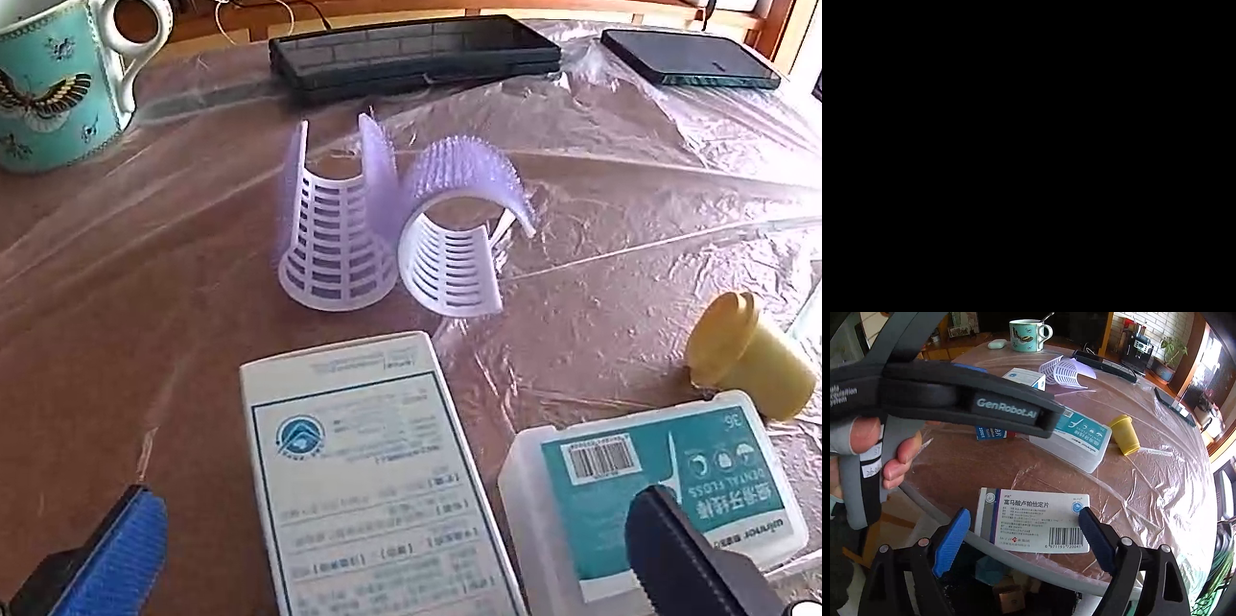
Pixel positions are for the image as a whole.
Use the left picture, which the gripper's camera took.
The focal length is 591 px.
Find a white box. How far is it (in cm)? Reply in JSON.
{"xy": [386, 529], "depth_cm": 10.9}
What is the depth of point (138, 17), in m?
1.006
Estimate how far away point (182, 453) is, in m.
0.165
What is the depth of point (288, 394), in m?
0.127
